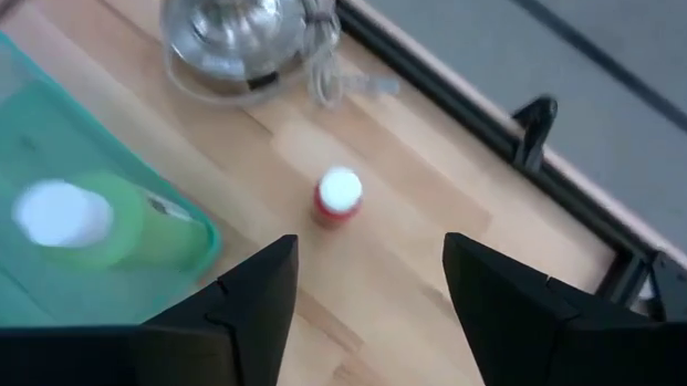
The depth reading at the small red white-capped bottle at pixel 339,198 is 0.227 m.
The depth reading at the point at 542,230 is 0.342 m.
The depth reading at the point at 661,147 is 1.371 m.
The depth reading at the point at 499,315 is 0.075 m.
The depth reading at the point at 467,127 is 0.352 m.
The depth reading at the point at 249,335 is 0.065 m.
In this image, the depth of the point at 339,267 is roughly 0.316 m.
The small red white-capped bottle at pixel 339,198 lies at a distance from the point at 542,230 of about 0.229 m.
